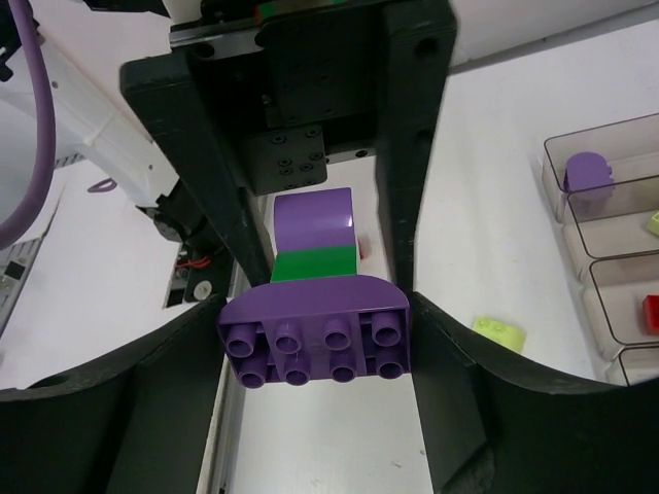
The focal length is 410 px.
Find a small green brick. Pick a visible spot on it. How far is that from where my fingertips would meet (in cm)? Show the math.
Where the fingertips would meet: pixel (317, 302), depth ≈ 14.9 cm
Small green brick: pixel (337, 261), depth ≈ 15.2 cm
Ahead = object depth − fingertip depth = 15.2 − 14.9 = 0.3 cm
Right of the fingertips ≈ 0.7 cm
Down from the fingertips ≈ -1.5 cm
Total distance = √(ahead² + right² + down²) = √(0.3² + 0.7² + (-1.5)²) = 1.7 cm
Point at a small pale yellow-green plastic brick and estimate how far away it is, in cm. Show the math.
Position in the image: (507, 334)
Opposite edges: (476, 320), (524, 343)
Size in pixels = √((524 − 476)² + (343 − 320)²) = 53 px
Actual size ≈ 5.0 cm
Distance = focal length × actual size / size in pixels = 410 × 5.0 / 53 = 38.7 cm
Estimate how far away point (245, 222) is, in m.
0.16
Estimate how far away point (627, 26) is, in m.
0.56
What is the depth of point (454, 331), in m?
0.10
